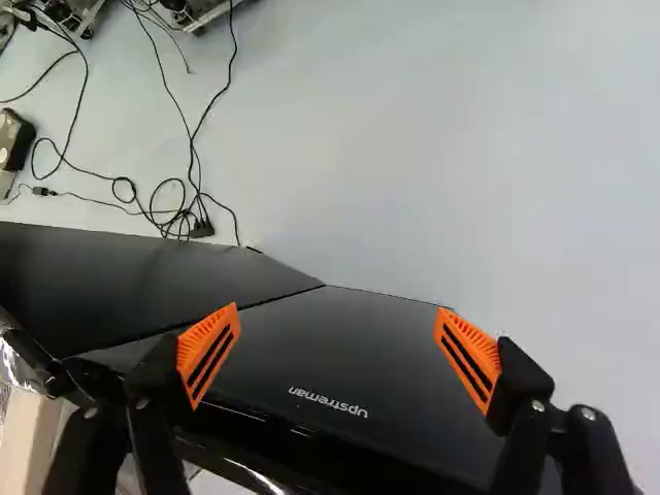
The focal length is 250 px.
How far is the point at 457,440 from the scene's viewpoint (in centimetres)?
17.8

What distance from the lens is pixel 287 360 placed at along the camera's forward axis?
264 millimetres

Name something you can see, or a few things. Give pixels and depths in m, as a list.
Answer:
- open door [340, 384]: 0.234 m

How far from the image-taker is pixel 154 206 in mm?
1248

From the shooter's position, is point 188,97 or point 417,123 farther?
point 188,97

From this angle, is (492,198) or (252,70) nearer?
(492,198)

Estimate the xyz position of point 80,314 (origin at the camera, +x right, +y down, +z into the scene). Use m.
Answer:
(-0.288, 0.063, 0.269)

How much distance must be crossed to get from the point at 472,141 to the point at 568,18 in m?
0.511

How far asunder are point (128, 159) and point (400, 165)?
1420mm

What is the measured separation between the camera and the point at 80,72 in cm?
142.2

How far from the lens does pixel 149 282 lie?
1.325 ft

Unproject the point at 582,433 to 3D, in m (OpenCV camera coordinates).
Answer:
(0.093, 0.068, 0.091)

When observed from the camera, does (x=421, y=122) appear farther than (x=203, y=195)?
No

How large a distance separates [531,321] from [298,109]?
1174mm

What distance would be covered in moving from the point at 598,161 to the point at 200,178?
1536mm

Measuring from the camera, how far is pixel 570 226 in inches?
30.50

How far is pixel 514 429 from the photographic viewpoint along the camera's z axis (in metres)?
0.094

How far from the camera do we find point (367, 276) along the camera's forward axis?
3.067 feet
